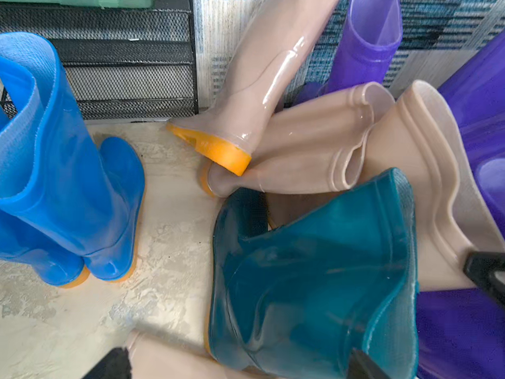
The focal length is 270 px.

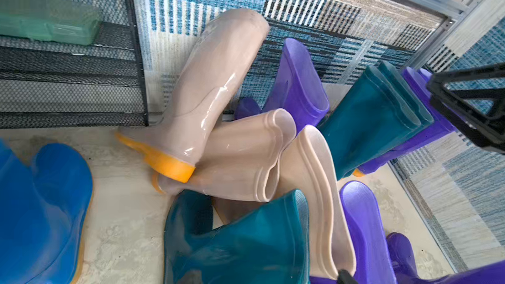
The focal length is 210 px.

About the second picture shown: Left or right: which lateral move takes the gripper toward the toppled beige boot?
Left.
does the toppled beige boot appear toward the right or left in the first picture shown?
Right.
